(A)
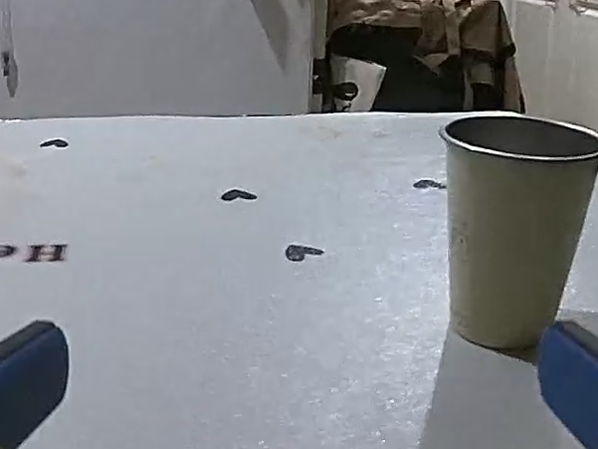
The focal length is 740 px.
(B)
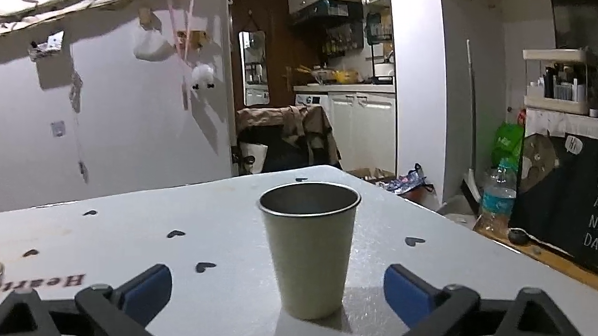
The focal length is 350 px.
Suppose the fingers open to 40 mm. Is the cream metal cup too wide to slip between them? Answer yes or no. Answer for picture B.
yes
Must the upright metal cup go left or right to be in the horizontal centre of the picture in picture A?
left
